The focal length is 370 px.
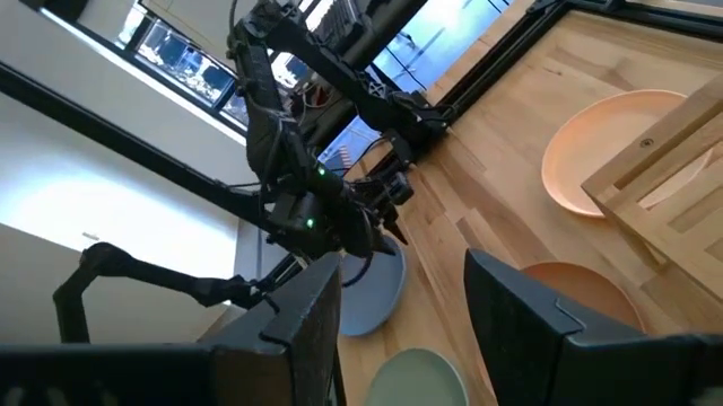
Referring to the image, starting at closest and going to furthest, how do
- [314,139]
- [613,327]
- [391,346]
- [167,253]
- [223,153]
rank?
[613,327], [391,346], [314,139], [167,253], [223,153]

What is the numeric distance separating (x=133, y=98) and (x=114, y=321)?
6.332 feet

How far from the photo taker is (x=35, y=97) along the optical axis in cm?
57.9

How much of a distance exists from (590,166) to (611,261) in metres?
0.142

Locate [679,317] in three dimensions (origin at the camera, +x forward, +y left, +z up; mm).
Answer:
(354, -303, -111)

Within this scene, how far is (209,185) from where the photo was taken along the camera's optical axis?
2.415 feet

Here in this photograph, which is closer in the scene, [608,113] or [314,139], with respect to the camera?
[608,113]

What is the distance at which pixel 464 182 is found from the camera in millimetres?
659

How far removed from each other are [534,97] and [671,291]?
1.264 feet

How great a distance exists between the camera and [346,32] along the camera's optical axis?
101.5 centimetres

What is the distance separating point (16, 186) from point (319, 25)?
9.007 feet

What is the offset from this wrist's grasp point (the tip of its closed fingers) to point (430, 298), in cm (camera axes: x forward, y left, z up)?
(47.6, -8.9, -13.3)

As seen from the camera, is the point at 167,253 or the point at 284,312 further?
the point at 167,253

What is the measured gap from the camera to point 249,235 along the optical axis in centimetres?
371.0

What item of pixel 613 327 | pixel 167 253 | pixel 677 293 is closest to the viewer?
pixel 613 327

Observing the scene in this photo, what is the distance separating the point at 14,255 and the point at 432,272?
3.208m

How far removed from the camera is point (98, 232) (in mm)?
2805

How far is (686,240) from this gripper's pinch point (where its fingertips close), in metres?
0.236

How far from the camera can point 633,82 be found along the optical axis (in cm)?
51.2

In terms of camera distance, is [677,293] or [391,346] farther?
[391,346]

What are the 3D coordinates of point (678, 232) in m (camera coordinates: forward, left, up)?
(0.244, -0.208, -0.020)

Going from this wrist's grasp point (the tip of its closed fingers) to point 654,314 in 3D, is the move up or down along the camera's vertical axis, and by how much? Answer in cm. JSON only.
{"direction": "down", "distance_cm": 9.4}

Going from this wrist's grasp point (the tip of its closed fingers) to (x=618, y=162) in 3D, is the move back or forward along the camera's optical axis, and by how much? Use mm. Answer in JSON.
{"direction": "forward", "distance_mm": 187}

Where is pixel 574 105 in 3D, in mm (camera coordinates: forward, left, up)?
(567, -320, 153)

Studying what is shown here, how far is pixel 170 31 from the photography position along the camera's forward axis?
10.367 ft

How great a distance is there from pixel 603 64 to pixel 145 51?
12.262ft

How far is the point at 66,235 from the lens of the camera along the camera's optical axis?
2.632 metres
